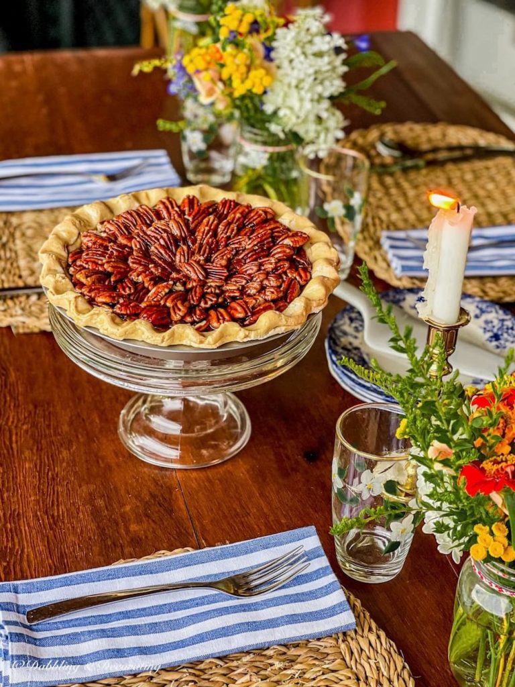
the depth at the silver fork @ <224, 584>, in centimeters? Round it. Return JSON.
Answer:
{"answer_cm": 98}
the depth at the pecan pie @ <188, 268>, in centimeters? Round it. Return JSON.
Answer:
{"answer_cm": 110}
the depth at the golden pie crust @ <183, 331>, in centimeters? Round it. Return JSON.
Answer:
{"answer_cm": 102}
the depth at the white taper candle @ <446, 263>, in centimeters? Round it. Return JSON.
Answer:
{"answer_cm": 95}
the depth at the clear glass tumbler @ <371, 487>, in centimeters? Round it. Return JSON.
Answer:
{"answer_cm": 97}
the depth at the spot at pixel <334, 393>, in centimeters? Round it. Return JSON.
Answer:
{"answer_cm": 119}
